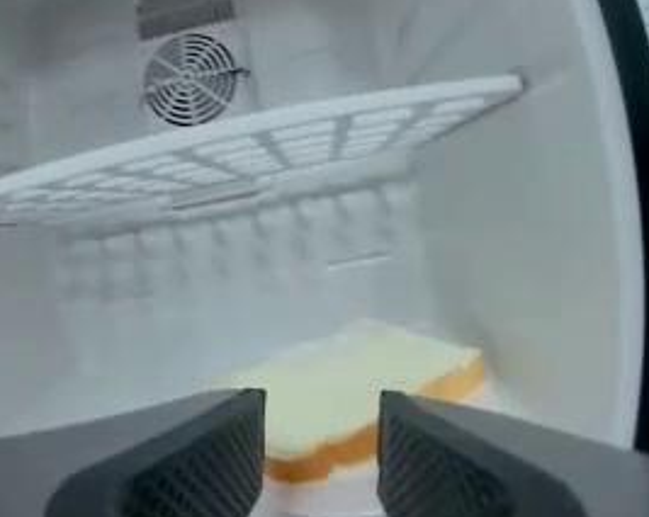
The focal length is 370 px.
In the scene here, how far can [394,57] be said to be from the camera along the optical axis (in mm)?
266

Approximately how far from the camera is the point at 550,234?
13.4 cm

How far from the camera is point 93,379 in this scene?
316mm

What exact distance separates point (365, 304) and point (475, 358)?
0.128 m

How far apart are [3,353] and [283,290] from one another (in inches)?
9.23

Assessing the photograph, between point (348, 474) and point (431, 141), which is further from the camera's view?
point (431, 141)

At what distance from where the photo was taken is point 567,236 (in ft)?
0.406

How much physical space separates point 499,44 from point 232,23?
236mm

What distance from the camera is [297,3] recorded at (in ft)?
0.885

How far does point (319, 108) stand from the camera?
12.6 centimetres

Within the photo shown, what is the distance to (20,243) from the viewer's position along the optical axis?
0.267 m

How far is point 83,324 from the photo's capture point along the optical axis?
315 mm

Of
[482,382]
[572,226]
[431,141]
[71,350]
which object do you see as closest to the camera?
[572,226]

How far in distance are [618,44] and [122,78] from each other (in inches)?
13.64

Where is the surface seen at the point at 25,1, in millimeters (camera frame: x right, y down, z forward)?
(-289, -237, 242)

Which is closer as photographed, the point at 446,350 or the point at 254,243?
the point at 446,350

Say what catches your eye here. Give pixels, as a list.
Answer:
- wire shelf (210,166)

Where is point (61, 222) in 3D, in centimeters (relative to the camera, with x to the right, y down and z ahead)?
(-24.2, -2.9, 29.7)
